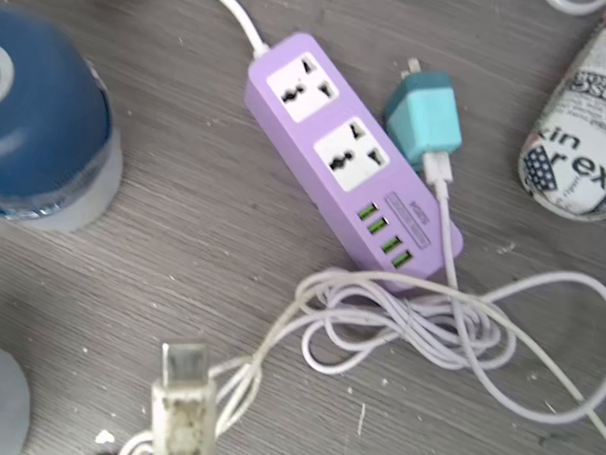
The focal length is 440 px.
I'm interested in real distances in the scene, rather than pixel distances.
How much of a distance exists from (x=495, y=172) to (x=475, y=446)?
6.17 inches

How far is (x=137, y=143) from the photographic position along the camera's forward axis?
0.919 ft

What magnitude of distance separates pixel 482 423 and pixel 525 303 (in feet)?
0.237

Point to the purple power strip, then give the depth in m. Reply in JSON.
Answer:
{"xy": [350, 158], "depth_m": 0.274}

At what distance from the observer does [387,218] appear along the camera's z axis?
0.267 metres

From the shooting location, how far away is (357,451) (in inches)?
10.52

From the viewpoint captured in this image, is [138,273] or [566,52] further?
[566,52]

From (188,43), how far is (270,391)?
0.227m

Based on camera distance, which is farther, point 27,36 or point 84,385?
point 84,385

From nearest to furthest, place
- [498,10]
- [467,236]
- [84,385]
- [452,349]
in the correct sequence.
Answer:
[84,385]
[452,349]
[467,236]
[498,10]

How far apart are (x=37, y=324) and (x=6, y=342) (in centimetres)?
2.2

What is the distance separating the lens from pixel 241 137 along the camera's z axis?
0.965ft

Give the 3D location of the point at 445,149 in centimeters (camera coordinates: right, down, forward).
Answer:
(7.6, -4.1, 27.7)

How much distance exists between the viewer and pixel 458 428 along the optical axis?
28.1 cm

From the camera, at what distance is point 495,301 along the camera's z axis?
0.302 metres

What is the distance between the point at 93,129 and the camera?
0.187 metres

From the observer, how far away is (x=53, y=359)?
242 millimetres

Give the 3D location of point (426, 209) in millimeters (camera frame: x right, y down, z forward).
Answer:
(65, -9, 272)

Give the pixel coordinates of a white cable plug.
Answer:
(181, 409)
